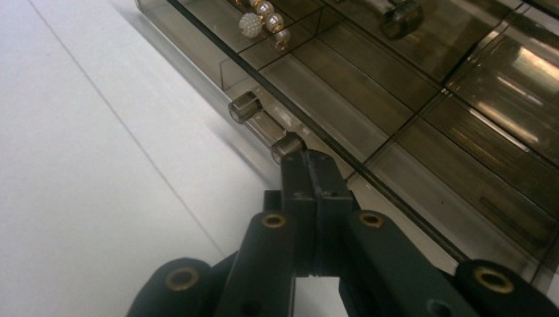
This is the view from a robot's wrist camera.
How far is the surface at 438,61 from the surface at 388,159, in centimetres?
4.1 cm
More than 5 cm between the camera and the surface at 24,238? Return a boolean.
True
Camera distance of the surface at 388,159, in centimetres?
12.0 cm
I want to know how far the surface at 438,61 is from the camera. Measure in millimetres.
100 mm
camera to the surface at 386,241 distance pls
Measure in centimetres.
6.0 cm
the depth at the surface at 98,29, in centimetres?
15.3 cm
